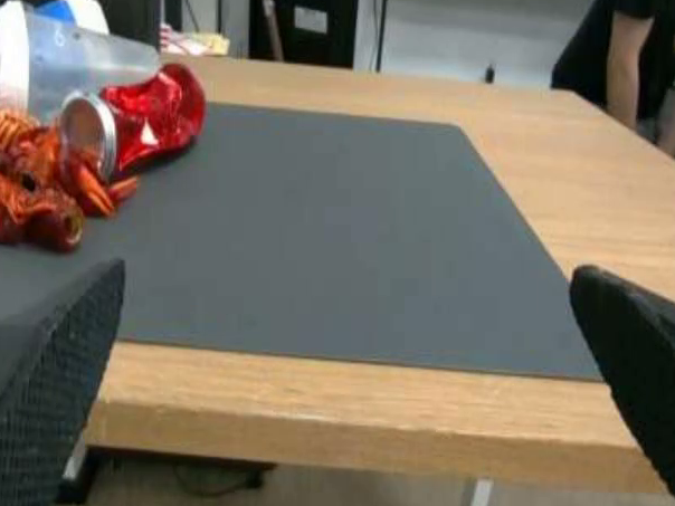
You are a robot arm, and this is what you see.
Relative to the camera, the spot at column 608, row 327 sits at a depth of 113 millimeters.
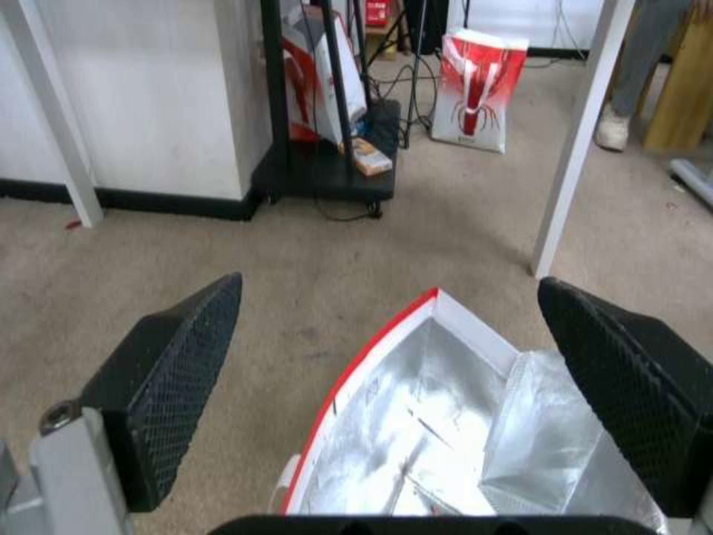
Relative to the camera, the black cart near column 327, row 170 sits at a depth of 1099 millimeters.
